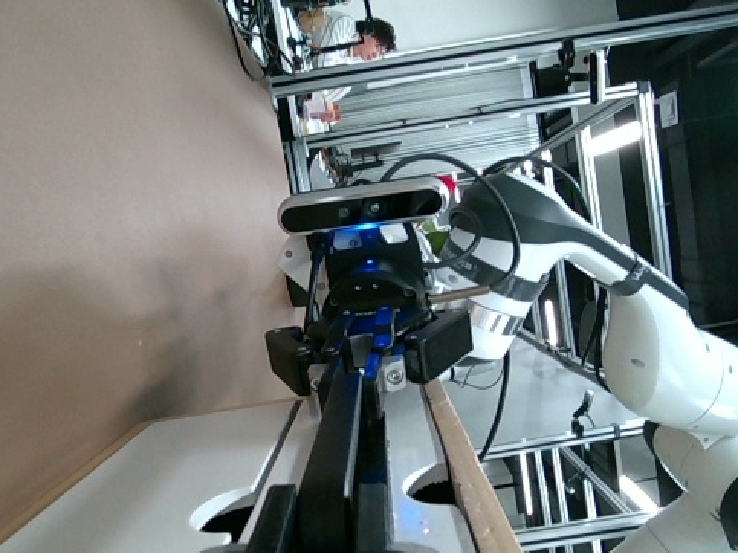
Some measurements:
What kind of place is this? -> It looks like a robotics lab or workshop with metal framing.
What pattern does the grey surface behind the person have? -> It has a pattern of thin parallel lines.
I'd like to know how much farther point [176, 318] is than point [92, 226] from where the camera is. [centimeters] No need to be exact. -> 13
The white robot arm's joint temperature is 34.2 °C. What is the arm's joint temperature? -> The white robot arm's joint temperature is 34.2 °C.
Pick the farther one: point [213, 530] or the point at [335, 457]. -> point [213, 530]
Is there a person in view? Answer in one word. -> Yes
